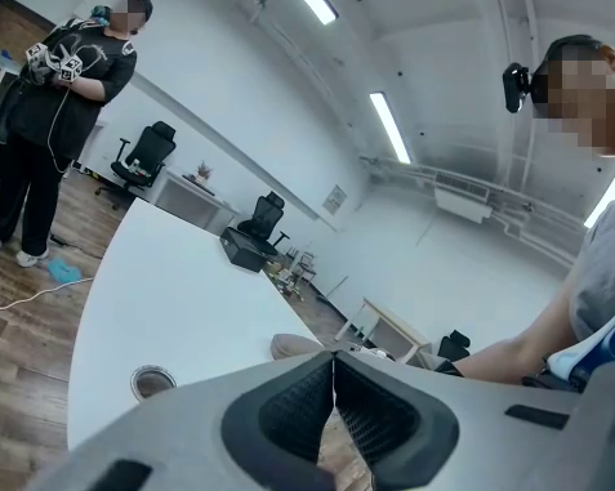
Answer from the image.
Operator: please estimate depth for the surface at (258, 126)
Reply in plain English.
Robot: The distance between the lens and the surface at (258, 126) is 2.86 m.
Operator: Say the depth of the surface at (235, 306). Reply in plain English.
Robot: The camera is separated from the surface at (235, 306) by 0.51 m.
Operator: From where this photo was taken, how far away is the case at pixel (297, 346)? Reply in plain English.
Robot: Along the camera's viewing axis, the case at pixel (297, 346) is 0.40 m out.
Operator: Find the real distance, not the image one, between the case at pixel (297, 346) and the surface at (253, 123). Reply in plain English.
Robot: The case at pixel (297, 346) and the surface at (253, 123) are 3.33 m apart.
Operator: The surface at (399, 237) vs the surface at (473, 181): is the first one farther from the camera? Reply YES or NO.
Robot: YES
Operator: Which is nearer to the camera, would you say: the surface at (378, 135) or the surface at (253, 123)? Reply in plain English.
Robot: Out of the surface at (378, 135) and the surface at (253, 123), closest to the camera is the surface at (253, 123).
